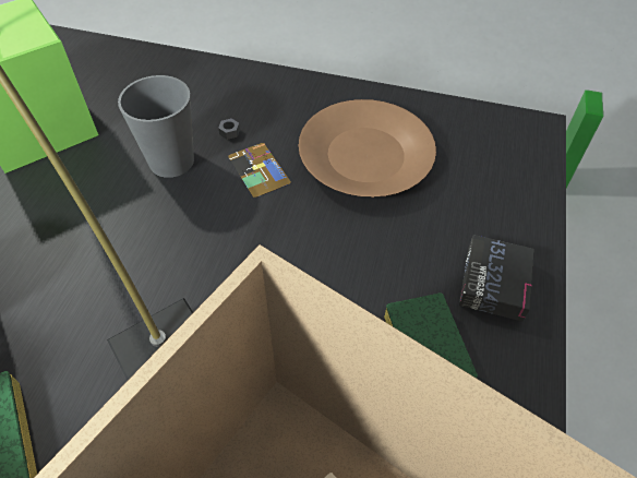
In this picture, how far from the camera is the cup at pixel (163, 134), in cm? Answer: 68.3 centimetres
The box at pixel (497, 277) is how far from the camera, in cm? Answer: 63.4 centimetres
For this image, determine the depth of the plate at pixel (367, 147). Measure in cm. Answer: 78.5 centimetres
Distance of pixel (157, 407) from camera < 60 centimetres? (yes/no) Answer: yes
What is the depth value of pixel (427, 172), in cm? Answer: 73.4 centimetres
